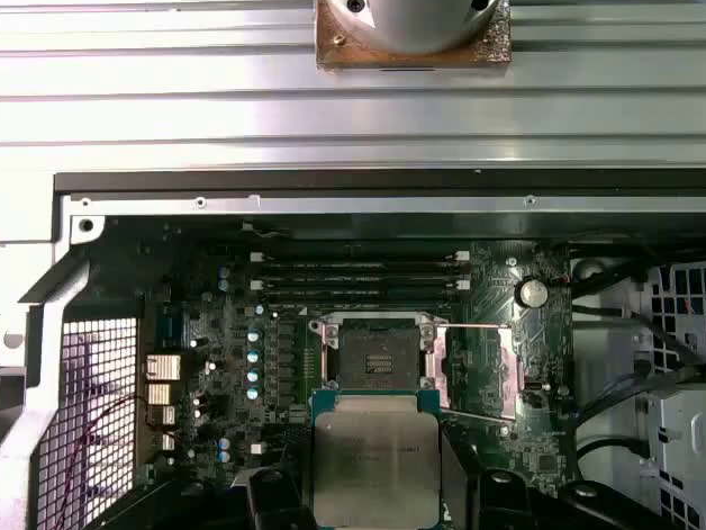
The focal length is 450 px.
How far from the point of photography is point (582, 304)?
1.134ft

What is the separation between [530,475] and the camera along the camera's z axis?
320 mm

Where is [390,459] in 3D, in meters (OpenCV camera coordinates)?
(0.013, 0.068, 0.154)

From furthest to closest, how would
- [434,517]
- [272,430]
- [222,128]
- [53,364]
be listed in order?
1. [222,128]
2. [272,430]
3. [53,364]
4. [434,517]

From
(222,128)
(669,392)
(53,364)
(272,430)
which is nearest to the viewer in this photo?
(53,364)

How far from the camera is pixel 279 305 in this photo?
33.0cm

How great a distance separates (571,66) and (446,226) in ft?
0.65

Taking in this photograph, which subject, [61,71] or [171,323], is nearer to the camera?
[171,323]

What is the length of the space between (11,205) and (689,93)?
1.516ft

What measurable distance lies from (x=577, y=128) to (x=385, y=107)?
0.15 metres

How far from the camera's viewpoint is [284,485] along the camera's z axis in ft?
0.32

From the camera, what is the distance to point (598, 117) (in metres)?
0.36

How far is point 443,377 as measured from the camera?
315 millimetres

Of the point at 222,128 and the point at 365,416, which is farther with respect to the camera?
the point at 222,128

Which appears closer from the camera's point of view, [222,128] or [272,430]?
[272,430]

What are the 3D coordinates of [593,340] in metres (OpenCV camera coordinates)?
(0.185, 0.058, 0.342)

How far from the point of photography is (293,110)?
0.36 meters

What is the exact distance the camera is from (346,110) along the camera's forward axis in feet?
1.19

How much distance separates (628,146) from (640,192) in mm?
208

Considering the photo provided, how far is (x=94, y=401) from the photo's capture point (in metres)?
0.25

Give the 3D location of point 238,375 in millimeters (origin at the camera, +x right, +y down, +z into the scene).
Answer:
(-84, 81, 327)

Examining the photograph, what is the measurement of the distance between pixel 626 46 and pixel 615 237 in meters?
0.16

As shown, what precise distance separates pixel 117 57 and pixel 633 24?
425 millimetres
